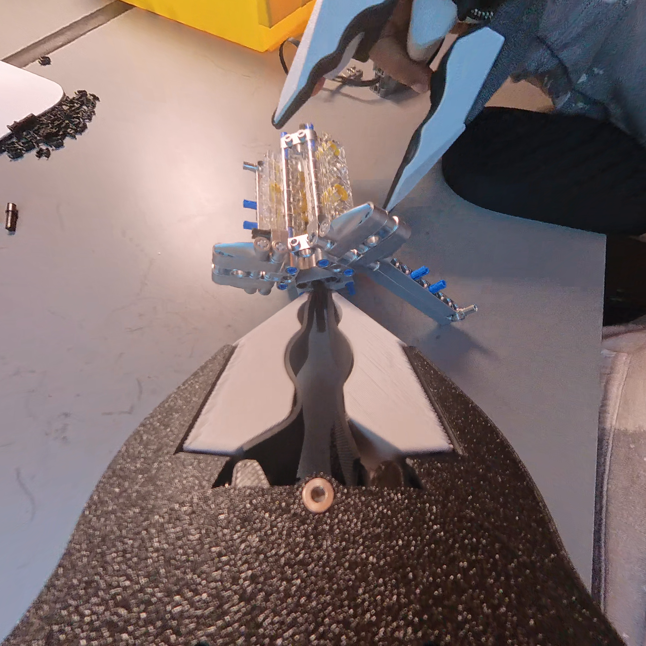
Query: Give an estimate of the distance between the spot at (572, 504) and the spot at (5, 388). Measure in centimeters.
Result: Approx. 32.2 cm.
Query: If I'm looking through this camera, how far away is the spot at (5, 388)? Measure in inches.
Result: Approx. 6.2 in.
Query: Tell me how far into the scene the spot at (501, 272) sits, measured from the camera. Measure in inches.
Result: Approx. 8.1 in.
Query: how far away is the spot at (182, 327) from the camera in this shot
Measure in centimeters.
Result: Approx. 17.7 cm.
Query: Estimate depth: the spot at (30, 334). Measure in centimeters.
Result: Approx. 17.0 cm.
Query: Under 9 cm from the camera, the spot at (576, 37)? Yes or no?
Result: No.
